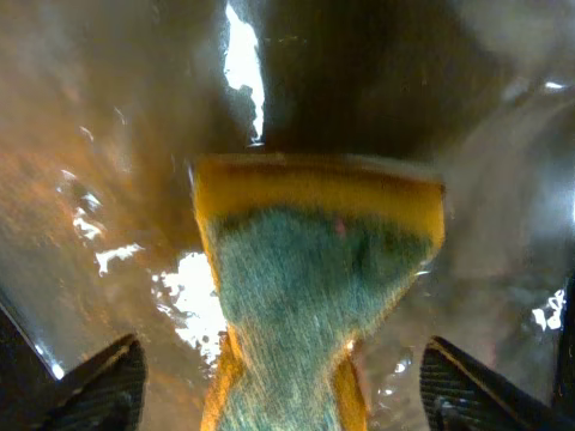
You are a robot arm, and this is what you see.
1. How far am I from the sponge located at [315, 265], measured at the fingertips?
3.0 centimetres.
